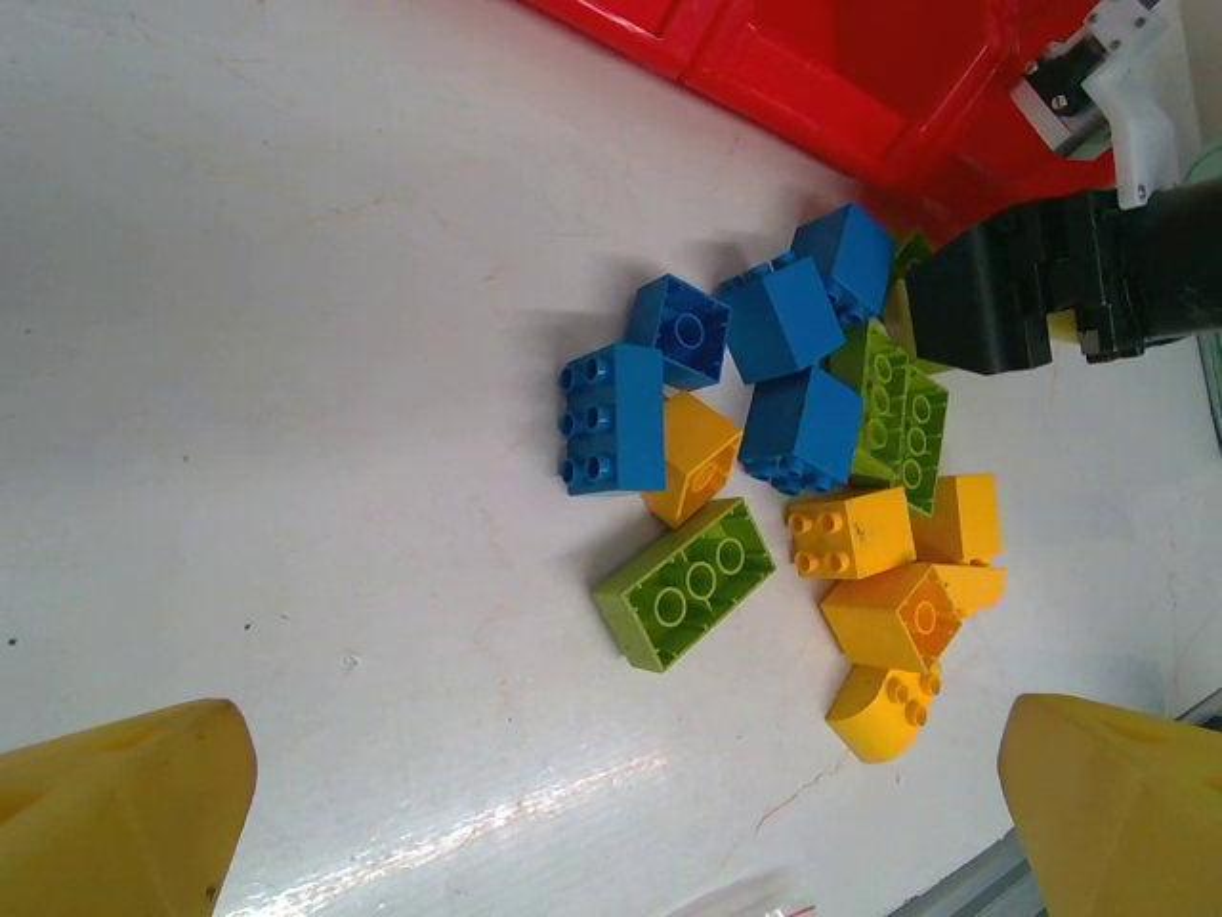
Measure the lime green brick near (927,396) to the blue brick near (613,428), straight line.
[A] 8.5 cm
[B] 17.4 cm
[C] 73.7 cm
[D] 35.8 cm
-> [B]
how wide would u say the blue brick near (613,428) is
[A] 3.7 cm
[B] 5.2 cm
-> [A]
